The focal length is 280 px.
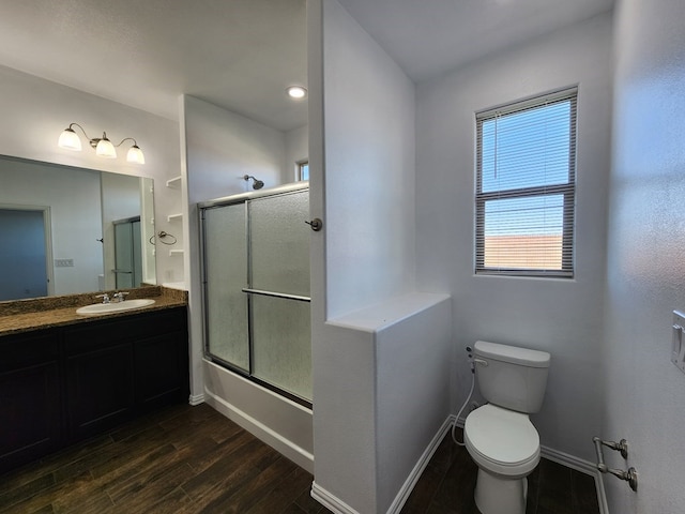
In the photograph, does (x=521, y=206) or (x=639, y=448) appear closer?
(x=639, y=448)

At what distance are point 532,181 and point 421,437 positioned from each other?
1809 millimetres

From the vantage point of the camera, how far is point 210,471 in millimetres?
1746

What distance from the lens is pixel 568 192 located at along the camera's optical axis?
1736mm

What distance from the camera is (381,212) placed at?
186 cm

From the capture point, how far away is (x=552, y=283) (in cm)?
176

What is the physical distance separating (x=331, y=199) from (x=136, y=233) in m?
2.29

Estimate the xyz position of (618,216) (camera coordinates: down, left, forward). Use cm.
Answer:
(-19, -129, 131)

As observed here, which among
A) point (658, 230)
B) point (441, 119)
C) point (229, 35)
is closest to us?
point (658, 230)

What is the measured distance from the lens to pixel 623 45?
124cm

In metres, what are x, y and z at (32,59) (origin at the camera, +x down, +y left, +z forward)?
(-1.39, 2.18, 1.95)

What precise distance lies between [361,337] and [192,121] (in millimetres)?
2413

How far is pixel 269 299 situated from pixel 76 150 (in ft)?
6.77

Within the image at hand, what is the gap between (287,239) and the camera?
1.94 meters

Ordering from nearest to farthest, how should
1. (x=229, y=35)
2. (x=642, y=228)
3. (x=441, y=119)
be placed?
(x=642, y=228) < (x=229, y=35) < (x=441, y=119)

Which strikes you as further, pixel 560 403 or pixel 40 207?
pixel 40 207

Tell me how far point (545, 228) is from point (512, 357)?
856mm

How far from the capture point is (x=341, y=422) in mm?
1428

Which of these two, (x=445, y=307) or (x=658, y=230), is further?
(x=445, y=307)

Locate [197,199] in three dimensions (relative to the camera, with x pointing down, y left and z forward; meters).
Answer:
(-0.52, 1.32, 2.53)

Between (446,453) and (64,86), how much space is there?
13.3ft

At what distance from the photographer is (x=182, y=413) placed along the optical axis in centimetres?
237

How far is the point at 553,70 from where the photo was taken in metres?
1.72
